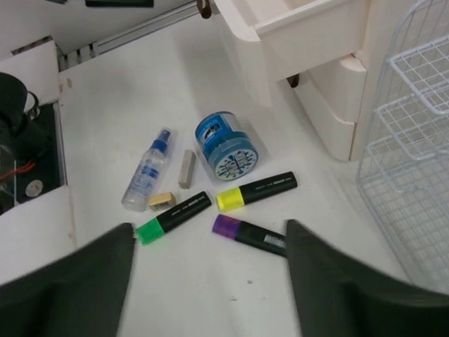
Q: Would an arrow drawn from the gripper pointing toward the bottle located at <152, 164> aim to the left or right?
A: left
Q: Of the left or right border of the picture, which does the bottle located at <152, 164> sit nearer to?
A: left
